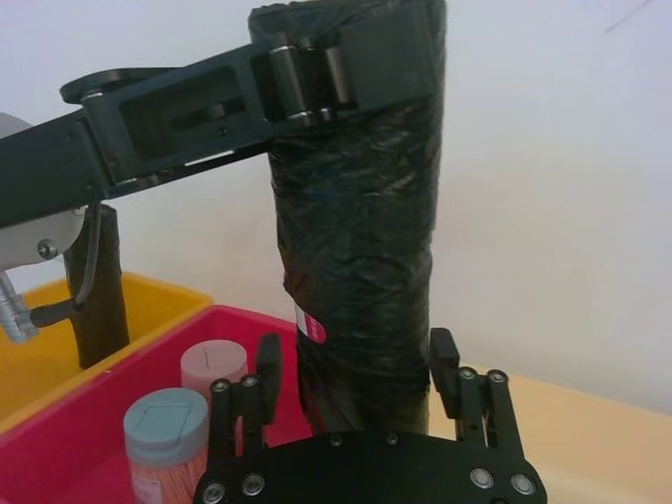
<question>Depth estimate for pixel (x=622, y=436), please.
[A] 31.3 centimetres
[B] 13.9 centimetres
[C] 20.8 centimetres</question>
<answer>[A] 31.3 centimetres</answer>
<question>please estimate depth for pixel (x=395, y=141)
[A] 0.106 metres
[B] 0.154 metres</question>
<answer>[A] 0.106 metres</answer>
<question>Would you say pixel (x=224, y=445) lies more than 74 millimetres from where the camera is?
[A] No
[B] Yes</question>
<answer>[B] Yes</answer>
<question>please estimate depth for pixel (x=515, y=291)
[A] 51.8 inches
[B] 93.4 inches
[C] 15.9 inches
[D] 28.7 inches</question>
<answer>[C] 15.9 inches</answer>
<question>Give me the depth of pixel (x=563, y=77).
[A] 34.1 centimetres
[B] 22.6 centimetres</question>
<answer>[A] 34.1 centimetres</answer>
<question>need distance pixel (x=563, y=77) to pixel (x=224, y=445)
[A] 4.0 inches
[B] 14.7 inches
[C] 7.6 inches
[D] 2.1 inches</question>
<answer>[B] 14.7 inches</answer>
